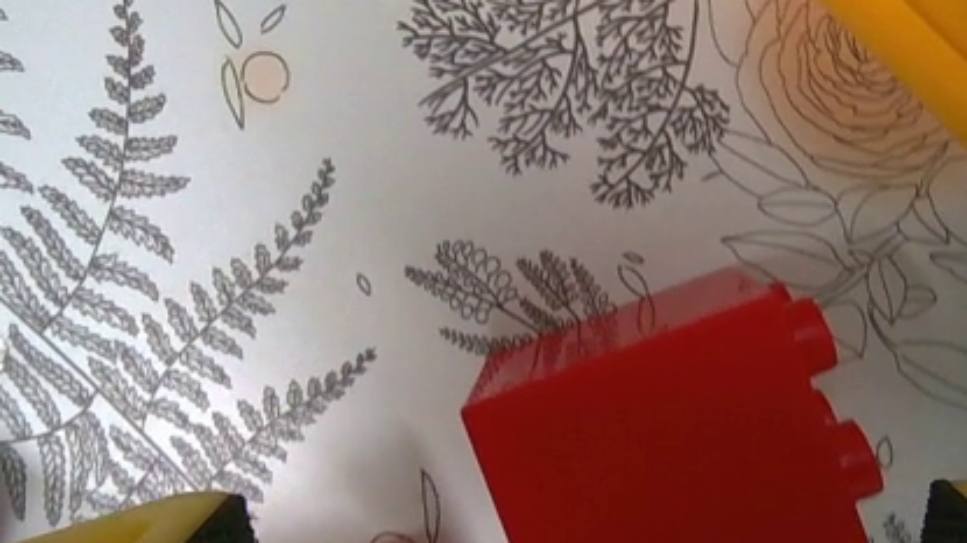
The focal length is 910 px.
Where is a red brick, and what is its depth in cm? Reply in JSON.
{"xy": [679, 467], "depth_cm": 10.2}
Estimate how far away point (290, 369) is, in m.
0.134
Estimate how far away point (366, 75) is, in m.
0.133
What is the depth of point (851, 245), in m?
0.133
